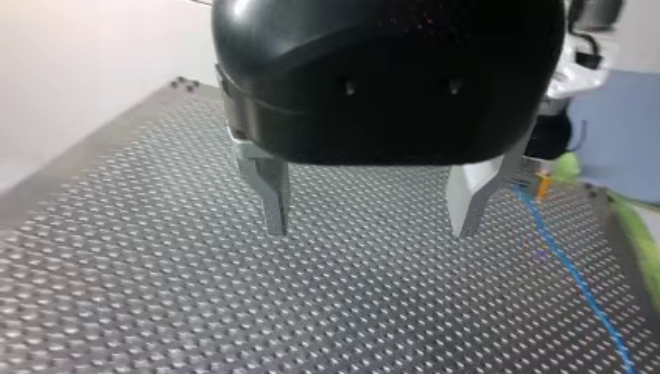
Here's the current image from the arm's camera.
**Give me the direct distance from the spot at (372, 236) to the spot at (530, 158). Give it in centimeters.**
approximately 22.5 centimeters

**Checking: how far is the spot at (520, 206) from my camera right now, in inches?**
approximately 29.4 inches

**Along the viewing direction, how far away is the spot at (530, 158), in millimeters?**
approximately 460 millimeters

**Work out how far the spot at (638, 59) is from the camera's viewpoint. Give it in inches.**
approximately 32.2 inches

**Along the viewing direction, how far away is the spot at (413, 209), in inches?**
approximately 26.9 inches

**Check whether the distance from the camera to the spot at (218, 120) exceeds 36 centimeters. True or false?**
true

